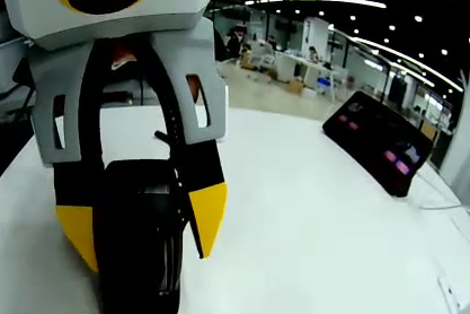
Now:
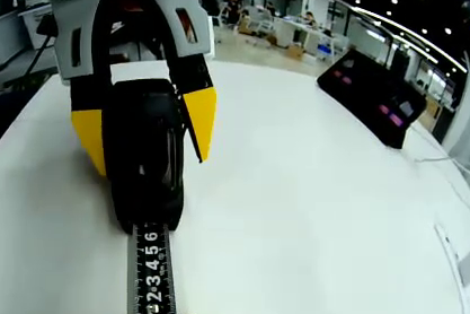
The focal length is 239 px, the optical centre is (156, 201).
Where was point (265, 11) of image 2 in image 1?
[267, 46]
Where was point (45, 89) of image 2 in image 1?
hidden
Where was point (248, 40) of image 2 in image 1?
[250, 74]
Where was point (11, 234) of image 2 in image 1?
[0, 306]
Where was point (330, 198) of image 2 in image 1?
[336, 271]
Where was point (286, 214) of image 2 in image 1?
[289, 297]
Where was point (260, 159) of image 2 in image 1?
[265, 232]
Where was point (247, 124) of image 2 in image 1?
[252, 188]
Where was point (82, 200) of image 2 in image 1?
[73, 278]
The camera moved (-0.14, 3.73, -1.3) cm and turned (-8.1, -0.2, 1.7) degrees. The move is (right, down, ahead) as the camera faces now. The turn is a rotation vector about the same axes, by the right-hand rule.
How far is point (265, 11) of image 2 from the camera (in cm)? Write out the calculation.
Match in image 1: (267, 46)
Lens distortion: too large to triangulate
Depth: about 279.1 cm
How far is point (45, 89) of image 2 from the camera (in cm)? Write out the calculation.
Match in image 1: hidden, so can't triangulate
Depth: about 36.8 cm
